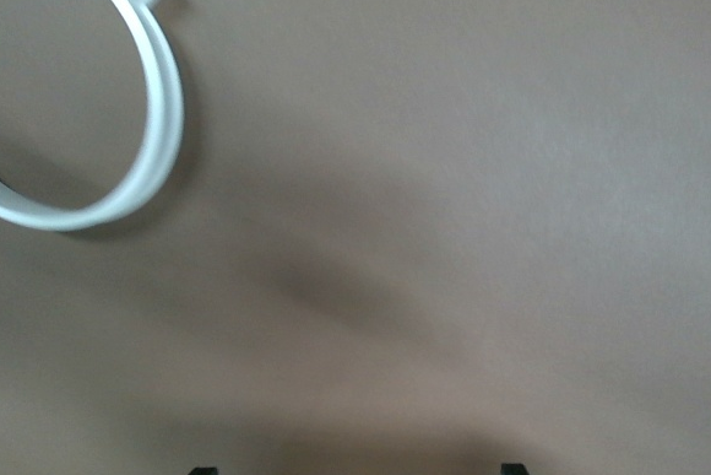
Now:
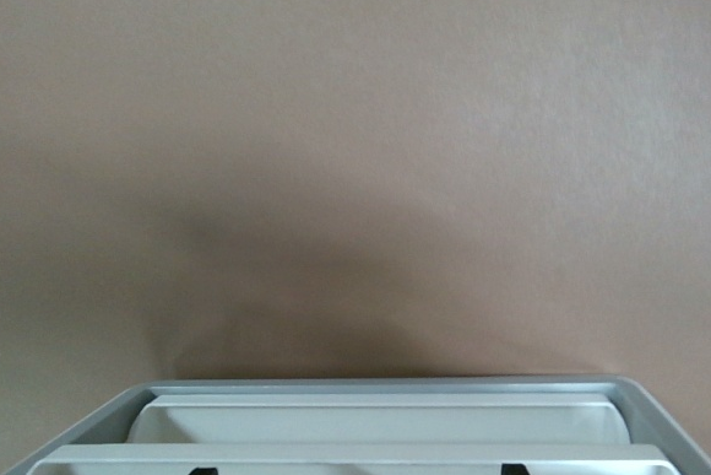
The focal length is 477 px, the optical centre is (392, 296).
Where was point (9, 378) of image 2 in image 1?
out of view
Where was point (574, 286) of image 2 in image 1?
out of view
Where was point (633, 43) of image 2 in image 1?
[594, 405]
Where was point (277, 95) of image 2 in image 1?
[356, 410]
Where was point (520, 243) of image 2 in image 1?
out of view
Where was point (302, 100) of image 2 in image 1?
[373, 415]
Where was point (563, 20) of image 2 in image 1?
[552, 389]
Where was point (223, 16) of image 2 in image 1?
[322, 361]
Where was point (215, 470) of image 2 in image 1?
on the gripper
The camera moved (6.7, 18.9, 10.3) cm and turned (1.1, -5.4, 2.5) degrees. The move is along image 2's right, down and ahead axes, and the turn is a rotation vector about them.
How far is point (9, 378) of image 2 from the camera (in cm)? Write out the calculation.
Match in image 1: out of view, so can't triangulate
Estimated depth ≈ 30.6 cm
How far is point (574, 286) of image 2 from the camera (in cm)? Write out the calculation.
Match in image 1: out of view, so can't triangulate
Estimated depth ≈ 24.4 cm
